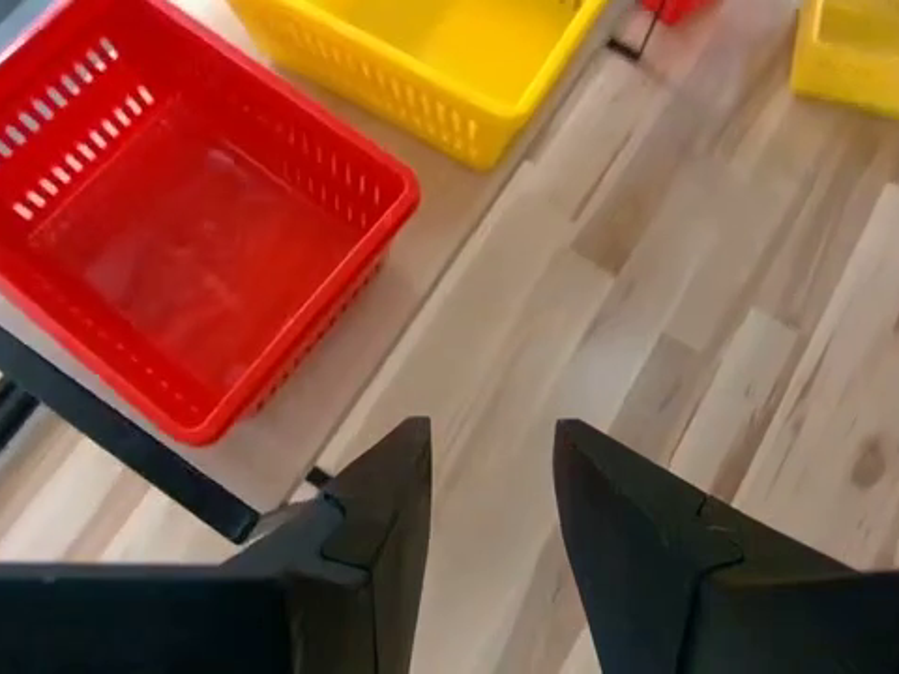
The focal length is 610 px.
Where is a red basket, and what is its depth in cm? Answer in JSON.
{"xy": [167, 205], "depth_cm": 26.6}
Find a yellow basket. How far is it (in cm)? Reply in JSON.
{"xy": [375, 49], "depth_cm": 22.6}
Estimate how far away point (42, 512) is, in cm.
37.5
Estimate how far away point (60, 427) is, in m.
0.389
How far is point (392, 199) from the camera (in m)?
0.224
